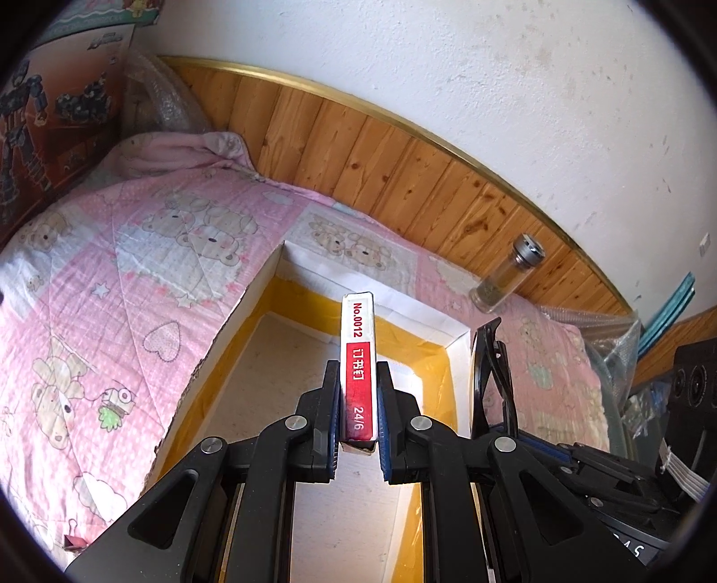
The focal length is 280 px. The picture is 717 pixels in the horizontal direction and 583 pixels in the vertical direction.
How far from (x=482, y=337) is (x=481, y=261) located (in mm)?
559

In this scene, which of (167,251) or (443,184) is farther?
(443,184)

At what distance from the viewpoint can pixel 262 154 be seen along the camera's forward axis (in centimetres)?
50.8

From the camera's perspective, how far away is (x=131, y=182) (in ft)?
1.130

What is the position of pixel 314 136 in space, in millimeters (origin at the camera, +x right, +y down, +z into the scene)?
(-80, -316, 476)

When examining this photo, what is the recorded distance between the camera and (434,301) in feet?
1.644

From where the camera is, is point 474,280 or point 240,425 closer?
point 240,425

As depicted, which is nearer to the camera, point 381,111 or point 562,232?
point 381,111

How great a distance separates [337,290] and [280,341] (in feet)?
0.322

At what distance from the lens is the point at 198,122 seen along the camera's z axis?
421mm

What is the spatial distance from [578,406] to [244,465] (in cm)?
76.7

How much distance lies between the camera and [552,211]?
505 millimetres

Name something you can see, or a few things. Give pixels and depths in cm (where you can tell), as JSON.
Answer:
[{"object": "open white box", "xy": [372, 287]}, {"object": "slim red-and-white staple box", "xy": [357, 359], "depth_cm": 10.8}, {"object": "pink quilt", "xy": [112, 314]}]

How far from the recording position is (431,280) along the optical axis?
542mm

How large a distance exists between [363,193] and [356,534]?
576 mm

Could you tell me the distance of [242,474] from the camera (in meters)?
0.064

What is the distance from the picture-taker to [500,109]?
0.382 meters

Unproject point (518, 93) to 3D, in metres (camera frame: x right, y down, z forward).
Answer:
(0.311, -0.387, 0.349)
